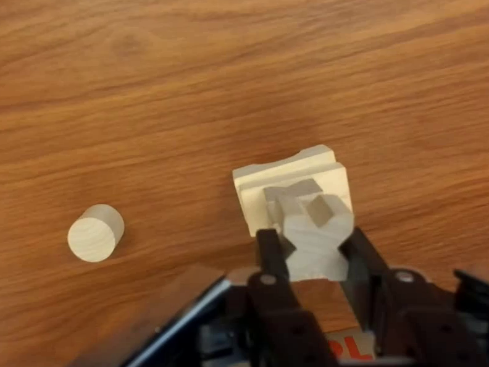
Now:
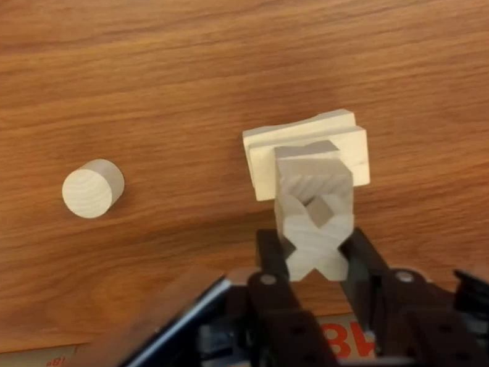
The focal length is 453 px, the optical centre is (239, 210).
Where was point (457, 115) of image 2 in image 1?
[427, 143]
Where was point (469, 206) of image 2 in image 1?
[444, 223]
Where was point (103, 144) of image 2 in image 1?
[102, 190]
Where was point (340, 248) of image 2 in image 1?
on the gripper
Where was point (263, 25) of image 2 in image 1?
[244, 74]
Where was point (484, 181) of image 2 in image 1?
[456, 201]
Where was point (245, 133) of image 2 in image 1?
[235, 172]
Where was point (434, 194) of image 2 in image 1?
[411, 215]
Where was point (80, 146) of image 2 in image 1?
[80, 194]
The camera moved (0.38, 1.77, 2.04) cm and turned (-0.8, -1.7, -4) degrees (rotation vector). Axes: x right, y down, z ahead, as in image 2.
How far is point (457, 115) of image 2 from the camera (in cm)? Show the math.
In image 1: (427, 143)
Lens distortion: small
Without the rotation = (427, 143) rotated by (0.8, 1.7, 4) degrees = (448, 150)
Parallax in y = 150 - 115 = 35 px
Pixels from centre = 150 - 210 = -60 px
Depth = (focal length * move down - pixels from centre * move ahead) / parallax = (453 * 1.77 - (-60) * 2.04) / 35 = (801.81 - (-122.4)) / 35 = 924.21 / 35 = 26.4 cm
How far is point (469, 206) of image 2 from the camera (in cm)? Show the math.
In image 1: (444, 223)
Lens distortion: small
Without the rotation = (444, 223) rotated by (0.8, 1.7, 4) degrees = (459, 232)
Parallax in y = 232 - 206 = 26 px
Pixels from centre = 232 - 210 = 22 px
Depth = (focal length * move down - pixels from centre * move ahead) / parallax = (453 * 1.77 - 22 * 2.04) / 26 = (801.81 - 44.88) / 26 = 756.93 / 26 = 29.1 cm
